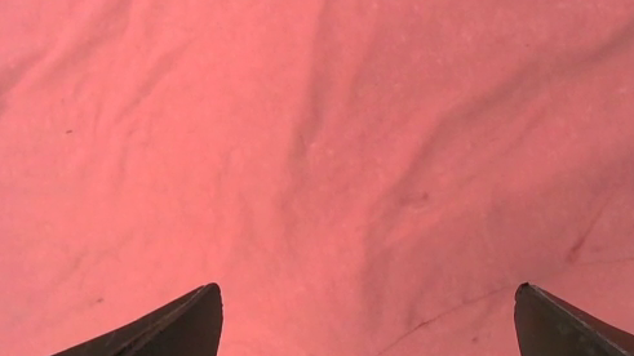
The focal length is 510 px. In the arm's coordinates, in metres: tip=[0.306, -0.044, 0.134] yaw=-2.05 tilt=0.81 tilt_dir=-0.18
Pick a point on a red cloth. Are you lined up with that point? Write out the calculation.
Red cloth: pixel (368, 125)
Spot straight below the gripper: (440, 245)
Error right in the image ~ -0.039 m
Error up in the image ~ 0.063 m
Image right, in the arm's axes = (cos(yaw), sin(yaw)) = (cos(-2.05), sin(-2.05)) = (-0.461, -0.887)
Image up, in the arm's axes = (-sin(yaw), cos(yaw)) = (0.887, -0.461)
Move = error right * image right + error up * image up = -0.039 * (-0.461, -0.887) + 0.063 * (0.887, -0.461) = (0.074, 0.006) m
Target = tip + move = (0.306, -0.044) + (0.074, 0.006) = (0.380, -0.038) m
Length of the move = sqrt(0.074**2 + 0.006**2) = 0.074 m
Lined up (within 0.02 m)? 0.074 >= 0.02, so no
